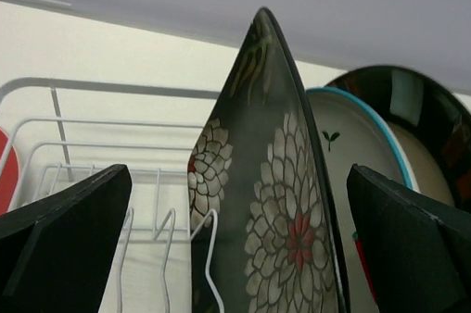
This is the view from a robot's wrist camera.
Query: Would you need to subtract from the dark striped-rim plate seen at [439, 129]'s x-coordinate to reach the centre's x?
(A) no
(B) yes
Result: (B) yes
Query: To find the dark striped-rim plate seen at [439, 129] in a copy of this photo rotated 180 degrees, should you look on the right or left?
(A) right
(B) left
Result: (B) left
Query: Were the white watermelon plate seen at [355, 147] exchanged with an item placed at the very middle of the picture, in which direction, right or left, would the white watermelon plate seen at [355, 147] be carried?
(A) right
(B) left
Result: (B) left
